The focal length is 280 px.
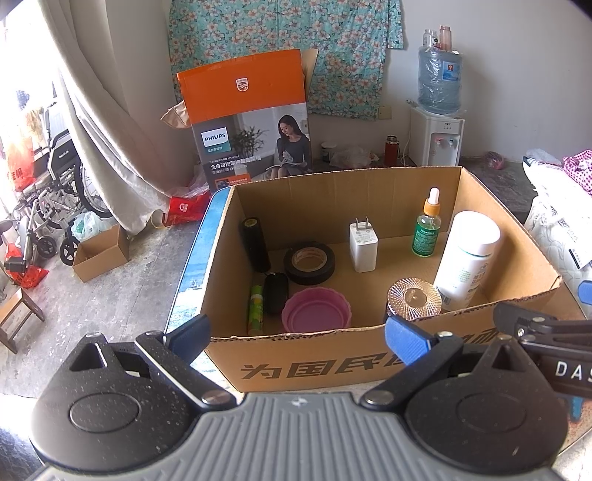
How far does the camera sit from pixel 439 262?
35.4 cm

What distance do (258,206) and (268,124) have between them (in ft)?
2.433

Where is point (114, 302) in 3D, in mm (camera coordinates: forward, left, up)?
(999, 800, -219)

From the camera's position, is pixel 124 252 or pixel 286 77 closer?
pixel 286 77

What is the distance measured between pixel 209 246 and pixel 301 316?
0.703ft

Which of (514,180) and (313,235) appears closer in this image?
(313,235)

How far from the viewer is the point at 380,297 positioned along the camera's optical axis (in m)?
0.327

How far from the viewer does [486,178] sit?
1422mm

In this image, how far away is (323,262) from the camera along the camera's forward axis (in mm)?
362

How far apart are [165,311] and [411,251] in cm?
90.6

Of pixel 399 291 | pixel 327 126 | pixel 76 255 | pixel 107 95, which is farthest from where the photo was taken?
pixel 327 126

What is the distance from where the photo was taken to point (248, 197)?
0.352 m

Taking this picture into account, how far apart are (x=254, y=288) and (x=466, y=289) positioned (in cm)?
25.4

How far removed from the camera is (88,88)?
74.2cm

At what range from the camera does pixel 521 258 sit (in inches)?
8.81

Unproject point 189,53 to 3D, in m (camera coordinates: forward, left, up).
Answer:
(1.248, 0.652, 1.198)

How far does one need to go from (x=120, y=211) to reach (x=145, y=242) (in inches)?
8.48

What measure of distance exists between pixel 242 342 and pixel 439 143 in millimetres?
1644

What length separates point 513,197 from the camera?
4.130 feet

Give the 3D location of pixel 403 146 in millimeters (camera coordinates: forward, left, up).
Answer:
(1615, -689, 692)

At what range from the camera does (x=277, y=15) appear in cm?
112.1

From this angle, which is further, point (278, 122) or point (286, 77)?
point (278, 122)

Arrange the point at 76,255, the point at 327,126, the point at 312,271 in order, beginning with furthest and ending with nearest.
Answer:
the point at 327,126 > the point at 76,255 > the point at 312,271
